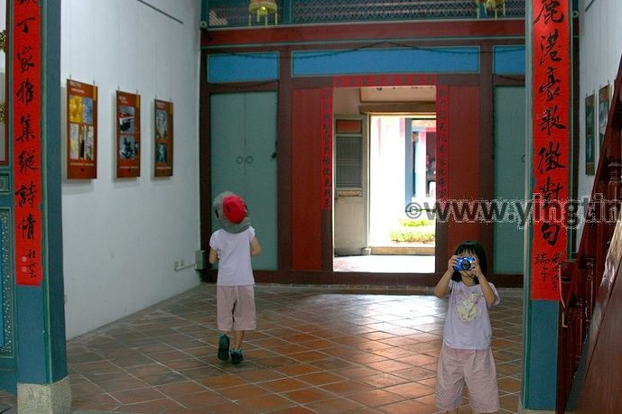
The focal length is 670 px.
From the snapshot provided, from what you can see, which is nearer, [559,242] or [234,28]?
[559,242]

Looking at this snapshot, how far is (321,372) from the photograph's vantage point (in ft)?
15.4

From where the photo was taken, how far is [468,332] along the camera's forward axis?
10.4 ft

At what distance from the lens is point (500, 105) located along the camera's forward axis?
26.2 feet

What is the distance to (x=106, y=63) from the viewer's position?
6.16m

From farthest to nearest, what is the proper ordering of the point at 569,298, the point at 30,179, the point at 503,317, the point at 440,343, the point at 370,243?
the point at 370,243 > the point at 503,317 > the point at 440,343 > the point at 30,179 > the point at 569,298

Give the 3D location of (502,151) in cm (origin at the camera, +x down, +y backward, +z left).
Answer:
(-66, -801, -230)

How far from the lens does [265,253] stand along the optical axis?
849 cm

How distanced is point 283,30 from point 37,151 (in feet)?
16.7

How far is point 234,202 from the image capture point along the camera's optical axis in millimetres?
4734

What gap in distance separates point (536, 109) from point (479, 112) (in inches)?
194

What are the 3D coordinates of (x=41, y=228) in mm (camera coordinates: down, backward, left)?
(117, -3653, 1458)

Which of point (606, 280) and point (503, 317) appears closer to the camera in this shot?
point (606, 280)

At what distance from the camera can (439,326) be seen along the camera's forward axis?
6.15m

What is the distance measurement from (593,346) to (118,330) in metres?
4.52

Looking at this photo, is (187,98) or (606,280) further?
(187,98)

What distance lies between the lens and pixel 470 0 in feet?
26.0

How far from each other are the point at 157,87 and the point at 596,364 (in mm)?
5908

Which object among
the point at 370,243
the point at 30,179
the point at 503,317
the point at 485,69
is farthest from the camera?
the point at 370,243

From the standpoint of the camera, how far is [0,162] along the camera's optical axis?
375 cm

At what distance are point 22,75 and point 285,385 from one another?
2450 mm

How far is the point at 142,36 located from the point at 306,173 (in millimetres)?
2572

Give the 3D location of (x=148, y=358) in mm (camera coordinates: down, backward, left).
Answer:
(1140, -5076, 1221)
